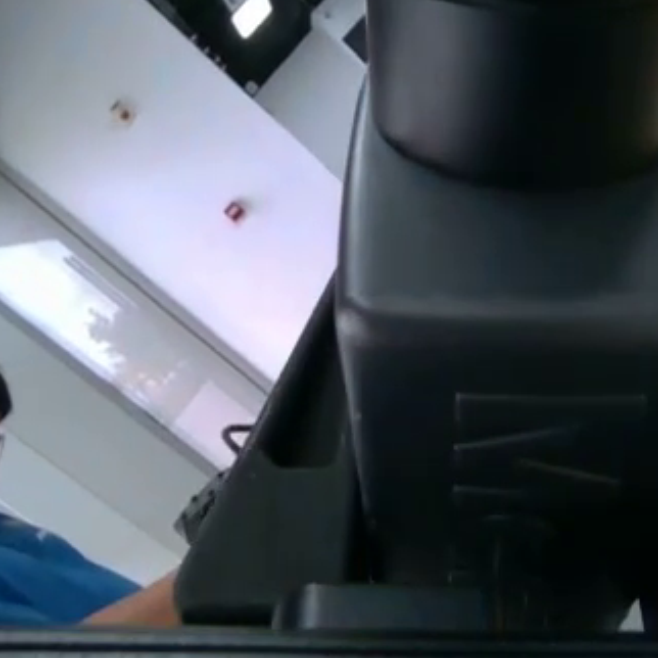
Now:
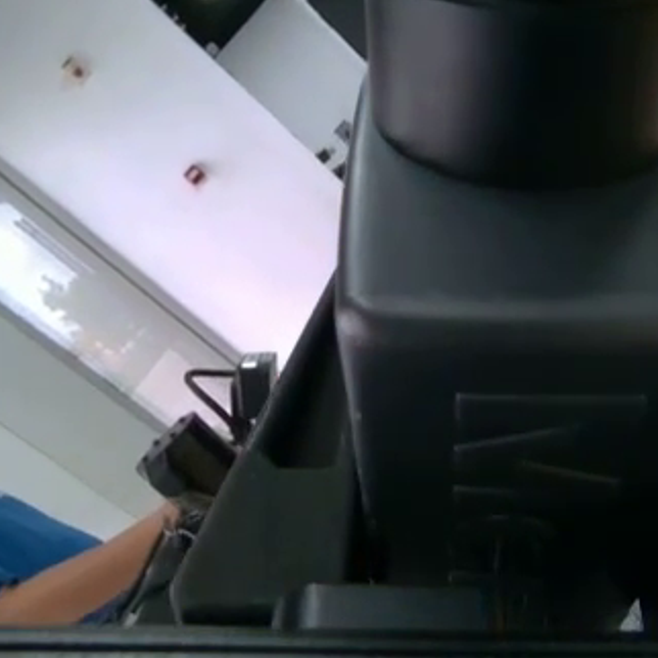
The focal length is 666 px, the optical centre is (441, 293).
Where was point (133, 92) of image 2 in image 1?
[176, 132]
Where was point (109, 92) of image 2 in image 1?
[152, 132]
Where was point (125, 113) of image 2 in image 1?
[168, 152]
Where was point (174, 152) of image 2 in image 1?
[215, 188]
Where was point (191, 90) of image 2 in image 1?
[231, 129]
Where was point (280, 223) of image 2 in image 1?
[317, 256]
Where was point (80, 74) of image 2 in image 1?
[127, 117]
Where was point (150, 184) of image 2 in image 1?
[191, 219]
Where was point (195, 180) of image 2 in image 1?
[235, 216]
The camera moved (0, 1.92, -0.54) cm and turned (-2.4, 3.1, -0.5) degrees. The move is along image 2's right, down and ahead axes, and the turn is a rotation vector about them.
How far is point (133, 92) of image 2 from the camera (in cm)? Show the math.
In image 1: (176, 132)
Lens distortion: small
Corrected for the turn = (176, 132) rotated by (2.4, -3.1, 0.5) degrees = (132, 95)
Disparity in y = 95 - 92 = 3 px, too small to triangulate
Depth ≈ 340.3 cm
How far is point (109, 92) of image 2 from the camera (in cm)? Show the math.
In image 1: (152, 132)
Lens distortion: small
Corrected for the turn = (152, 132) rotated by (2.4, -3.1, 0.5) degrees = (106, 95)
Disparity in x = 106 - 109 = -3 px, too small to triangulate
Depth ≈ 337.9 cm
